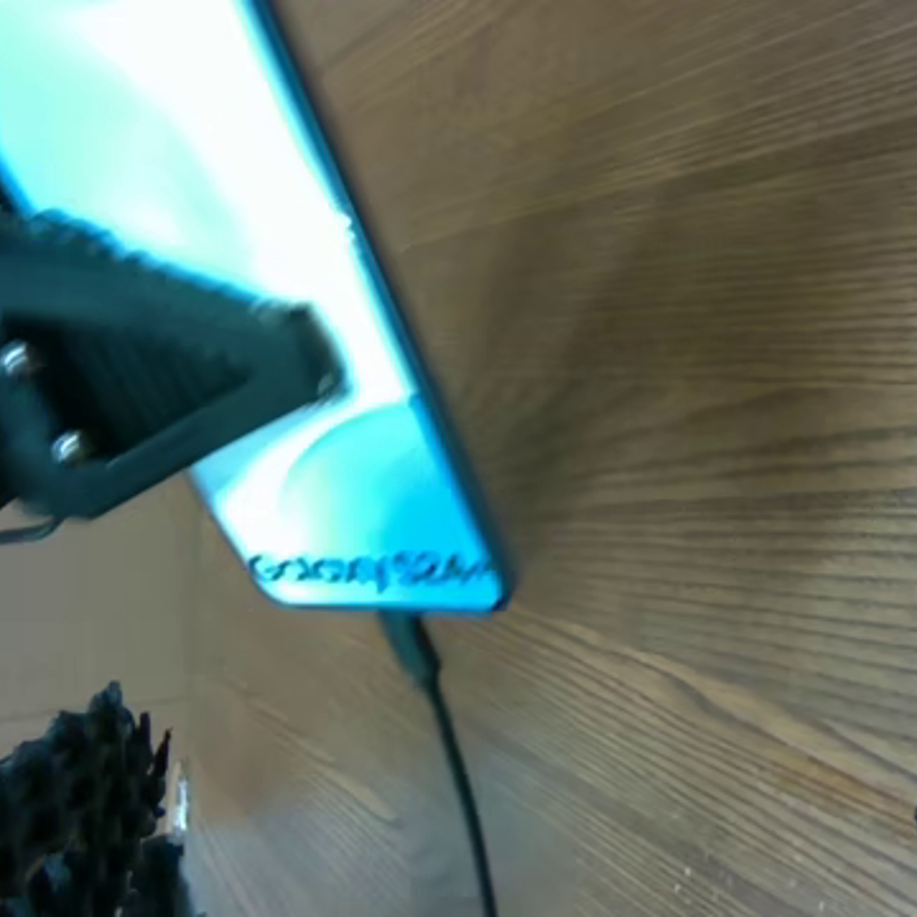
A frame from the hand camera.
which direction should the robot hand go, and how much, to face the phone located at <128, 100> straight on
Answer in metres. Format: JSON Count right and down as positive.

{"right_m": -0.075, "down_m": -0.068}

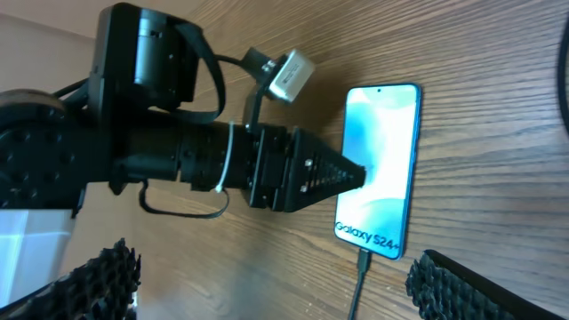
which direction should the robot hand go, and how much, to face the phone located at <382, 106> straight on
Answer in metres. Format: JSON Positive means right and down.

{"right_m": 0.092, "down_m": -0.005}

